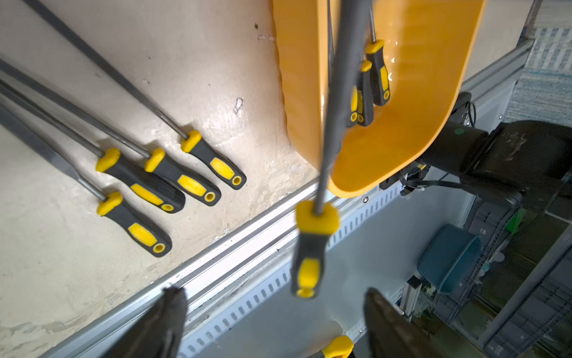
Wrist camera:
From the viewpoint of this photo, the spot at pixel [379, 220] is 368 mm away.
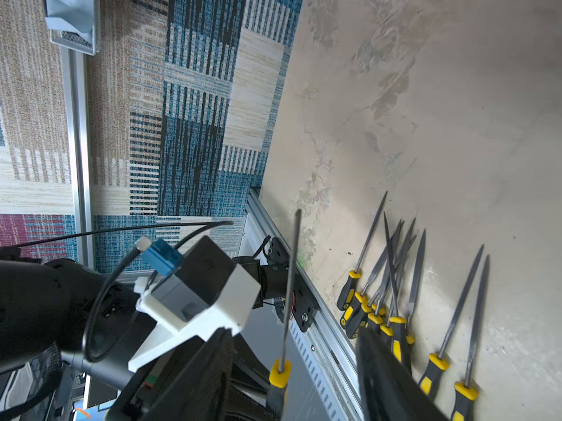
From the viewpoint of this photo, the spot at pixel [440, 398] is 237 mm away.
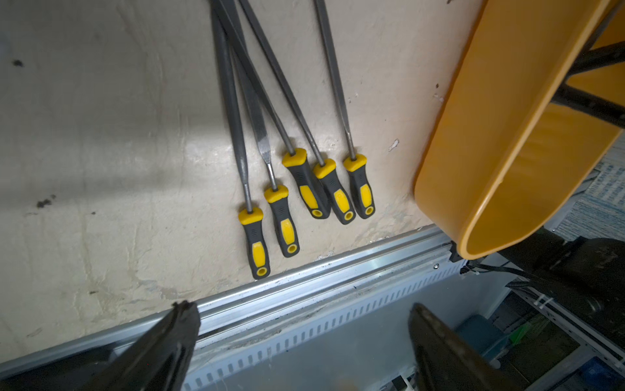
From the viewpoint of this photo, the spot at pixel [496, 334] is 496 mm away.
